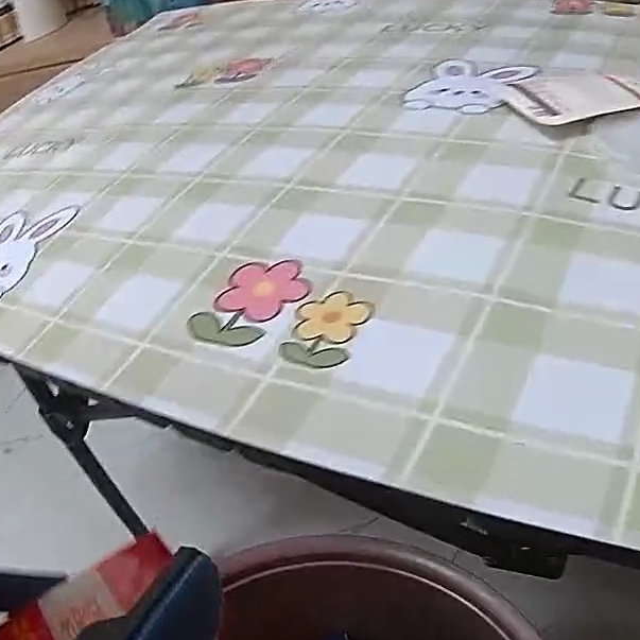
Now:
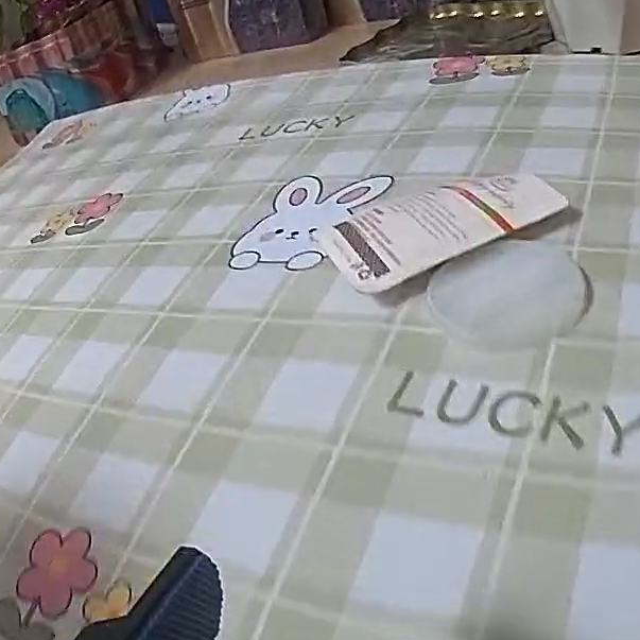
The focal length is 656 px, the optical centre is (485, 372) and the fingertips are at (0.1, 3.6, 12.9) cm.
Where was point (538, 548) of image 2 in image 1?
out of view
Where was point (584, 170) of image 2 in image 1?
out of view
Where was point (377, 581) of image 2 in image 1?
[579, 291]
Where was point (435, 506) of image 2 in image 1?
[618, 253]
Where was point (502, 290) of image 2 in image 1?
out of view
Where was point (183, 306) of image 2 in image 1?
[365, 128]
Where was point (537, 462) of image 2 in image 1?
out of view
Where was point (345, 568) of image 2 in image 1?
[552, 282]
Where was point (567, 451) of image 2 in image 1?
out of view
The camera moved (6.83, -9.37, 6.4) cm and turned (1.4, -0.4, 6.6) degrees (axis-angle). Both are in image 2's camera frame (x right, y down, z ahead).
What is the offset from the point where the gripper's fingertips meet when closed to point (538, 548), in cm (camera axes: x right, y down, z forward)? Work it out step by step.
Same point in image 1: out of view, so can't triangulate
Depth by eye ~ 19.3 cm
Right of the camera = (x - centre x) * depth / focal length = (538 - 485) * 19.3 / 656 = 1.6 cm
Down from the camera = (y - centre y) * depth / focal length = (548 - 372) * 19.3 / 656 = 5.2 cm
From the fingertips = (right, down, depth) - fingertips = (1.6, 5.2, 19.3) - (0.1, 3.6, 12.9) = (1.5, 1.6, 6.4) cm
Would closing now pinch that exact spot? no
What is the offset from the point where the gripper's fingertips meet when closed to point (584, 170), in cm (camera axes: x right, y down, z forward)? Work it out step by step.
Same point in image 1: out of view, so can't triangulate
Depth by eye ~ 34.5 cm
Right of the camera ~ 5.4 cm
Down from the camera ~ -11.1 cm
From the fingertips = (right, down, depth) - fingertips = (5.4, -11.1, 34.5) - (0.1, 3.6, 12.9) = (5.3, -14.7, 21.6) cm
Would closing now pinch that exact spot? no
